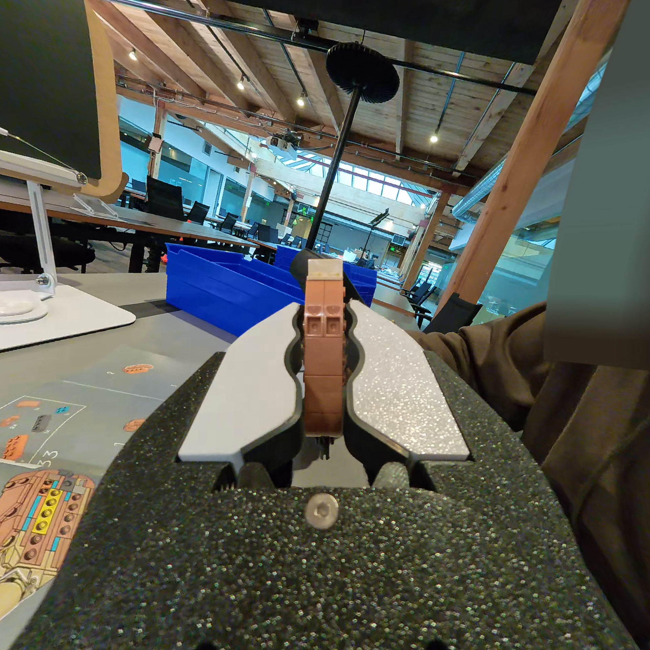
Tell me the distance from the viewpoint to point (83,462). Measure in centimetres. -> 16.5 centimetres
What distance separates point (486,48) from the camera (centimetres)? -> 163.9 centimetres
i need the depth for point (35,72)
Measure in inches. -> 12.0 inches
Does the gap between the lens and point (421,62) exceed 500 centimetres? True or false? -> false
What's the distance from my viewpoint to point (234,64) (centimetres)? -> 450.0 centimetres
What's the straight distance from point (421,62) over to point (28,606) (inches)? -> 183.6 inches
